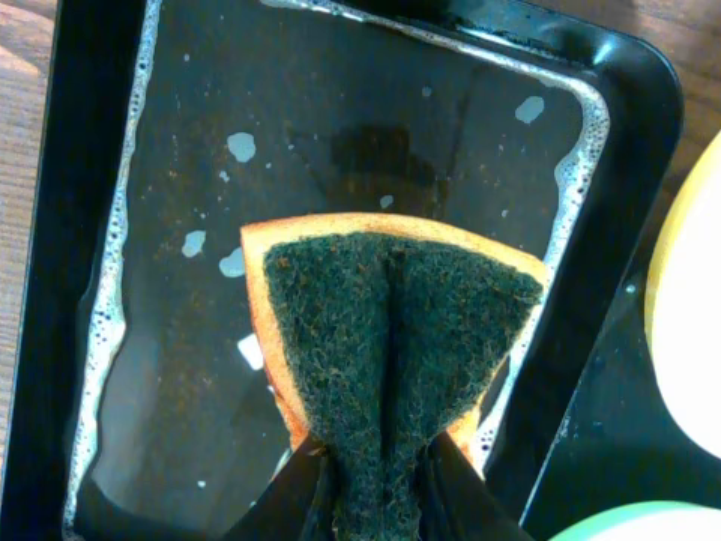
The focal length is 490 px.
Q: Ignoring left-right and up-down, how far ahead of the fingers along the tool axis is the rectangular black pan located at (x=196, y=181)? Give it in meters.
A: roughly 0.109 m
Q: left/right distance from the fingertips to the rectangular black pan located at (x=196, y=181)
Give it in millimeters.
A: left by 68 mm
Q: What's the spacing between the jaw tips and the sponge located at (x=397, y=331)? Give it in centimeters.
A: roughly 2.4 cm
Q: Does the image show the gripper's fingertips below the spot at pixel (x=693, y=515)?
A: no
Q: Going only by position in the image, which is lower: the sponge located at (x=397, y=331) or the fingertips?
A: the fingertips
